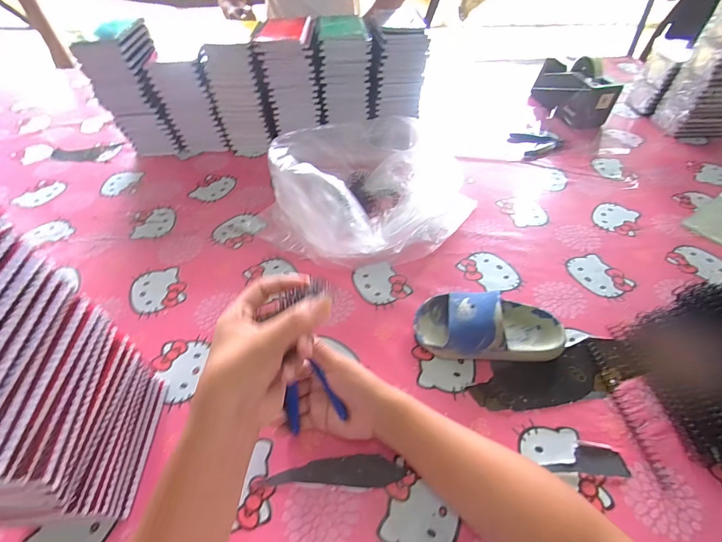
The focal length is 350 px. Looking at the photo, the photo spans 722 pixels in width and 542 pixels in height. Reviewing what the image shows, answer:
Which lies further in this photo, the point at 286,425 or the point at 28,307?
the point at 286,425

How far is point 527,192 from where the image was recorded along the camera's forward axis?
2.090 ft

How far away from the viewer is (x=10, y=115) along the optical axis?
0.866 meters

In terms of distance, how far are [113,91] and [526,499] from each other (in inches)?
33.58

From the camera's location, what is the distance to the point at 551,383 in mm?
400

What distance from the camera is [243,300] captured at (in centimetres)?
28.0

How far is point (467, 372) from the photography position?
408 mm

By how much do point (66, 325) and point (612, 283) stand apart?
631 mm

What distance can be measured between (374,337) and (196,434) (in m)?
0.257

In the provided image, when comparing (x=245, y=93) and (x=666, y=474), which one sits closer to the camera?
(x=666, y=474)

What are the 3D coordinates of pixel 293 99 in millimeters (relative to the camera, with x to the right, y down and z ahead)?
(-129, -326, 657)

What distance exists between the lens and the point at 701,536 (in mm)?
302

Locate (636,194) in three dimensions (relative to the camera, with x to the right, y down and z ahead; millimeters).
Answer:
(505, -140, 634)

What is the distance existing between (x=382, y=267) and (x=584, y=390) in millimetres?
292

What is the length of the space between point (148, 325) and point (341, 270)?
0.883 ft

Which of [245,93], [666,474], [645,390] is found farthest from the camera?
[245,93]

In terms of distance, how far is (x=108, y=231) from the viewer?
583mm

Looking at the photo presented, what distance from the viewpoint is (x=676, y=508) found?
317 mm

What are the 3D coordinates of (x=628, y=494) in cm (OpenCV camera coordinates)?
(25.2, 21.1, 32.6)

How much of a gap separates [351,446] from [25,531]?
11.98 inches

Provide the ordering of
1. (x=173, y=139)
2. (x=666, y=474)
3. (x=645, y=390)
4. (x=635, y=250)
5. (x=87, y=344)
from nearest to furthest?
(x=87, y=344) → (x=666, y=474) → (x=645, y=390) → (x=635, y=250) → (x=173, y=139)

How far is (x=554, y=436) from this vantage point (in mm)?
362

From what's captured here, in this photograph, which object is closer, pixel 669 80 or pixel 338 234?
pixel 338 234
